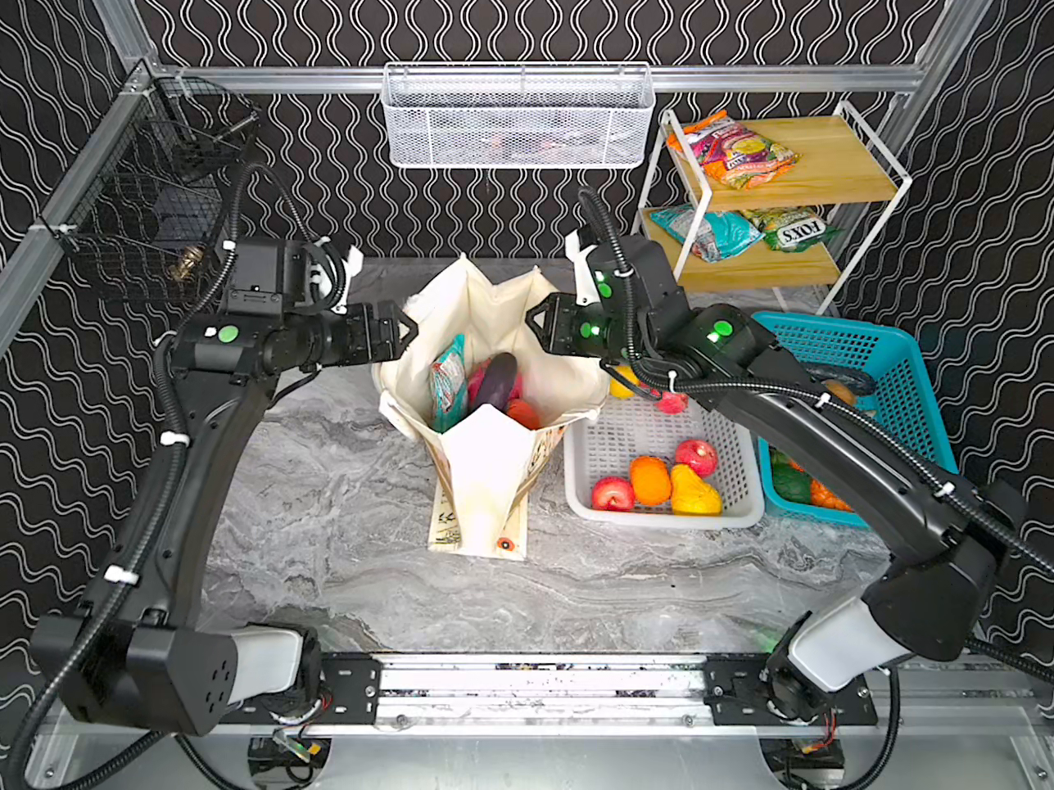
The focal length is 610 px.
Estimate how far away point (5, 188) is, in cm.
67.8
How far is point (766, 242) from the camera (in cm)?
101.4
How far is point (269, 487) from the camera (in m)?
0.931
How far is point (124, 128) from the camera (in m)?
0.847
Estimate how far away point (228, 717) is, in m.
0.738
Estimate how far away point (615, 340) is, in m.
0.566
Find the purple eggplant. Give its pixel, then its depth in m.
(502, 370), 0.932 m
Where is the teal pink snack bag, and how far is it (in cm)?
(449, 374), 87.5 cm
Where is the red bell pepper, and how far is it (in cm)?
(517, 408), 91.2 cm
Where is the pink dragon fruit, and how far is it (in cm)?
(476, 376), 95.9 cm
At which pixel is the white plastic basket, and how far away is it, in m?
(608, 444), 0.973 m
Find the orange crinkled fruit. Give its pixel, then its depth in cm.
(651, 475), 88.2 cm
